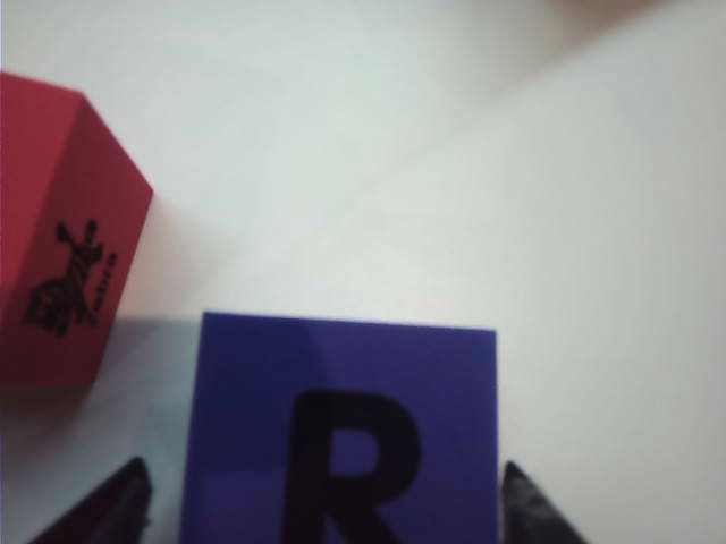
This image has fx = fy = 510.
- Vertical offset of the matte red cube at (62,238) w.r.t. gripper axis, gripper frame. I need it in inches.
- up 1.6 in
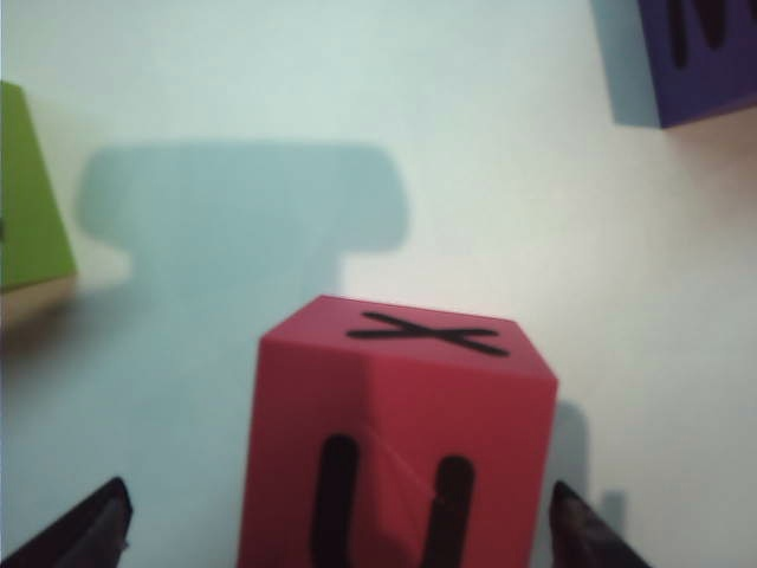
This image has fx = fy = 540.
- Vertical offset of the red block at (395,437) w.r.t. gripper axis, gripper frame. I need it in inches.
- up 0.5 in
